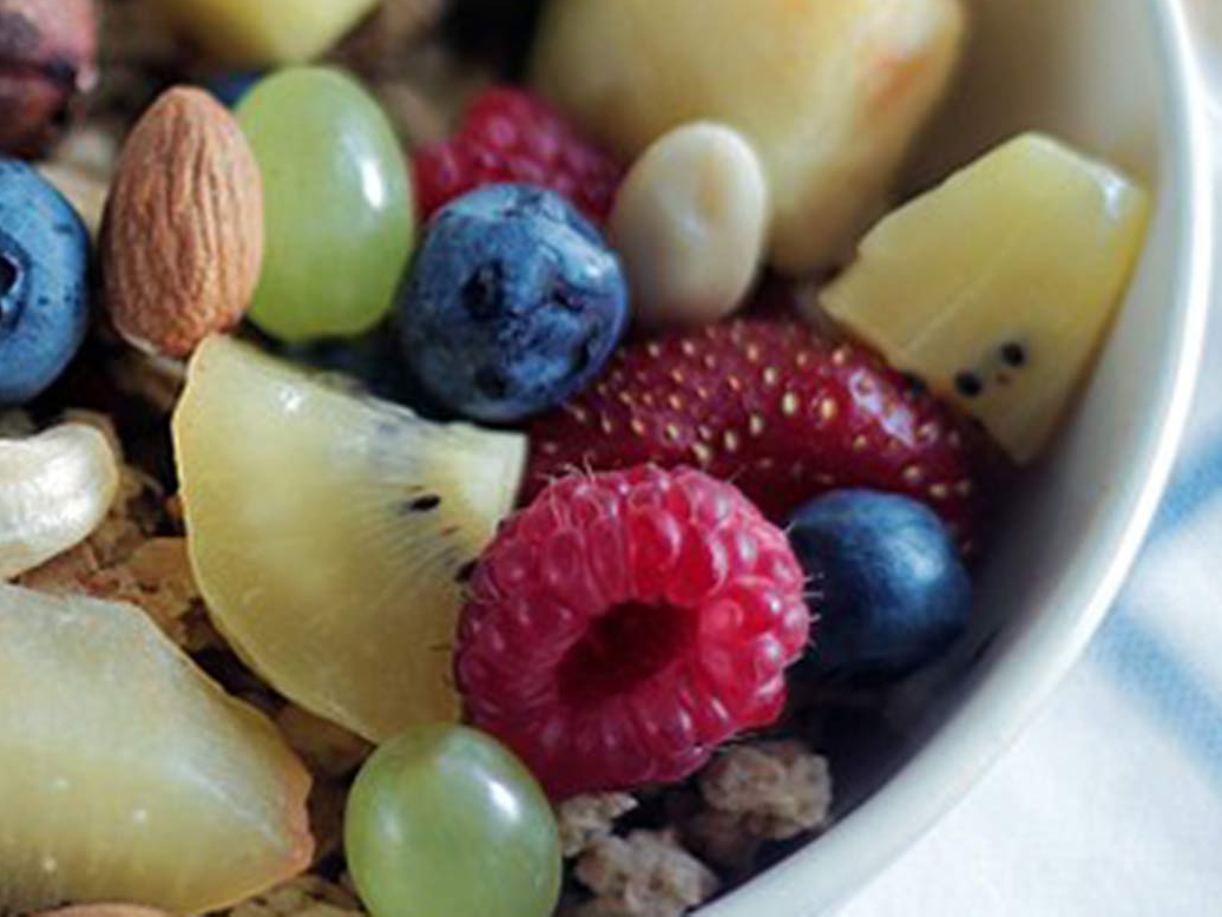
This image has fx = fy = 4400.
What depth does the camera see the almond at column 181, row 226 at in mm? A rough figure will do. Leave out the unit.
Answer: 290
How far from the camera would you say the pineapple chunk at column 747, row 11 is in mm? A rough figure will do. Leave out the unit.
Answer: 313
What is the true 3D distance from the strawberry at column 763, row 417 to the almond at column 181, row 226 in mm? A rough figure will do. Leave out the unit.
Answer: 42
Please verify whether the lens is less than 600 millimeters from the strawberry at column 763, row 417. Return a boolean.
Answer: true
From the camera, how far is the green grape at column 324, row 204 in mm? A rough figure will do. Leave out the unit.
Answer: 296
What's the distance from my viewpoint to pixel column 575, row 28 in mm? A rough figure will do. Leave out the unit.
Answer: 326
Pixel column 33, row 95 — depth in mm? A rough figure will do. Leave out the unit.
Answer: 308
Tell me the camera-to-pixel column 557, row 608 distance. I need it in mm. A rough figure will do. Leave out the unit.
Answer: 273
